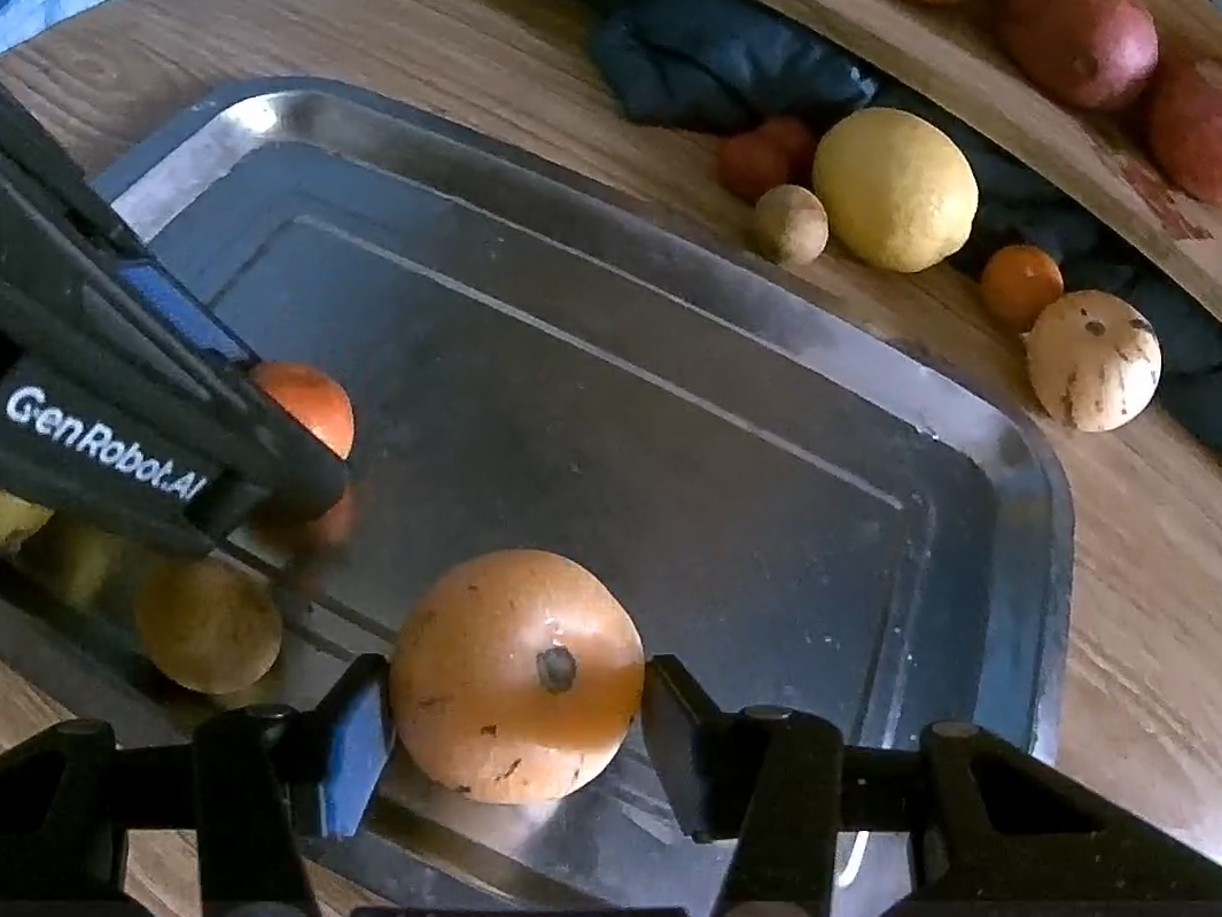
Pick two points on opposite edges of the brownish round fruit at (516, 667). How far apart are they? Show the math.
Real size ≈ 4.2 cm
Edge pixels: (516, 550), (516, 802)
Size in the image = 802 - 550 = 252 px
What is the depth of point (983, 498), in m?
0.235
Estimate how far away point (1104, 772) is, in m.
0.192
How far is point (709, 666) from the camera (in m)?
0.194
